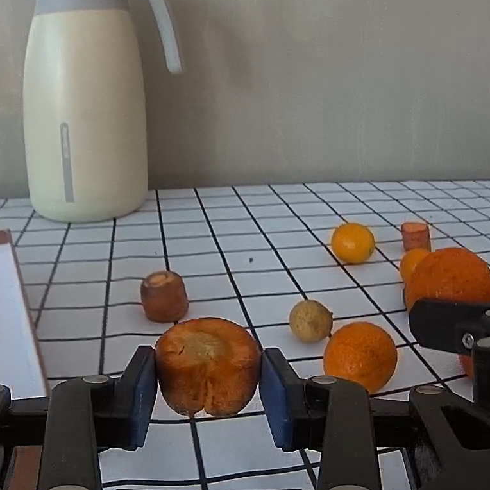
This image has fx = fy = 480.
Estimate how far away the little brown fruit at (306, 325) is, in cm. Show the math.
True span ≈ 2.6 cm
Endpoints: (295, 337), (325, 306)
Span in pixels = √((325 − 295)² + (337 − 306)²) = 43 px
Depth = focal length × true span ÷ span in pixels = 480 × 2.6 ÷ 43 = 29.0 cm
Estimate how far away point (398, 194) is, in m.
0.577
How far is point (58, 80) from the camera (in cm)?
42.9
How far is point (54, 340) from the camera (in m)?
0.287
